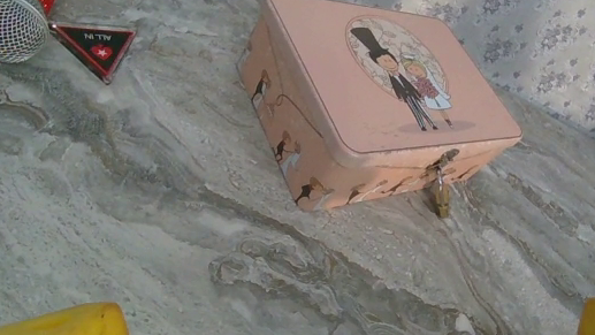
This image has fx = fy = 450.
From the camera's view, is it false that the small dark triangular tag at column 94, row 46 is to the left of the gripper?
no
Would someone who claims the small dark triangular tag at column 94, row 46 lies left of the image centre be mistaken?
no
